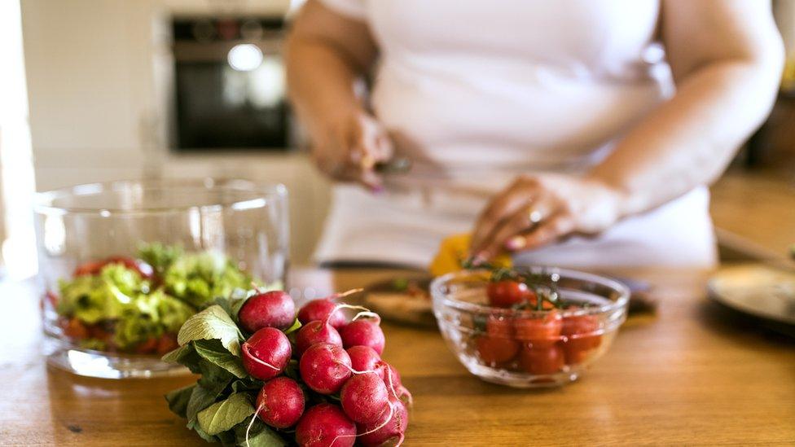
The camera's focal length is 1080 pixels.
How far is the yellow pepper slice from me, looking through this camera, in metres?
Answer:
The yellow pepper slice sits about 0.919m away.
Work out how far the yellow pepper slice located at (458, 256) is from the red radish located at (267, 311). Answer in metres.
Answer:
~0.298m
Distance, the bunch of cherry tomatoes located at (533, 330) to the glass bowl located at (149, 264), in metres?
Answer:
approx 0.290m
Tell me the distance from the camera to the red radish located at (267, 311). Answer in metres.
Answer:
Close to 0.653m.
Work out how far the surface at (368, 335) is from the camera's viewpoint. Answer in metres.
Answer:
I'd estimate 0.662m.
